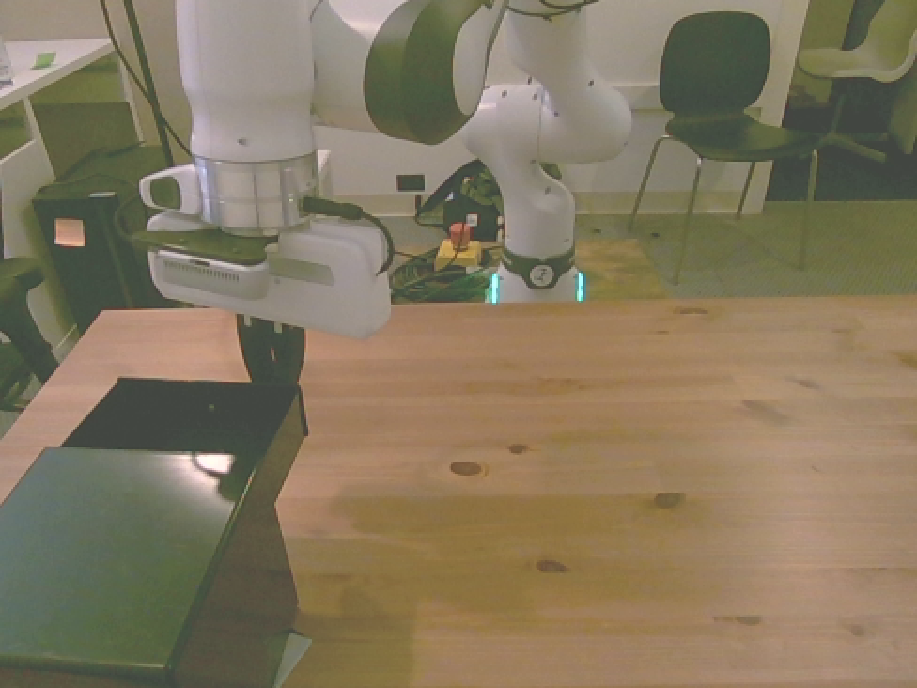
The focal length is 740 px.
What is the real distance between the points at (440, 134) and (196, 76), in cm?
16.6
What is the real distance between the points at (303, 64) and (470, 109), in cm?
11.9
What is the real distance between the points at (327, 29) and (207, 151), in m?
0.120
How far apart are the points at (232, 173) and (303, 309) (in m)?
0.106
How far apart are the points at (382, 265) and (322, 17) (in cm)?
17.7
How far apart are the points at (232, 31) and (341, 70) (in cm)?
8.5
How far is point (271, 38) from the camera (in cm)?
45.3
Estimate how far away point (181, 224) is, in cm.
53.7
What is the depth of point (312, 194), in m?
0.517
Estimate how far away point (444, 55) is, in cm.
48.2
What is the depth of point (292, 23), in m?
0.460
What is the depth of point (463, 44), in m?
0.490
